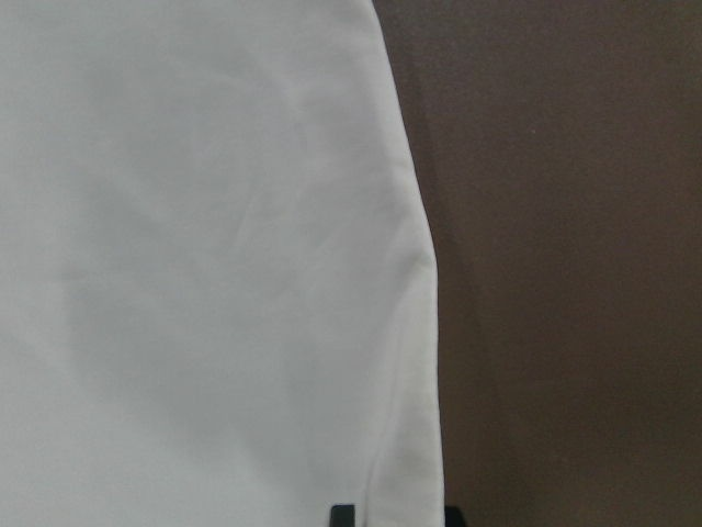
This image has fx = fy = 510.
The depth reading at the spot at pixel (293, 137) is six inches.
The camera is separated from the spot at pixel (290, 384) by six inches.
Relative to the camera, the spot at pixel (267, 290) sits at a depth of six inches.
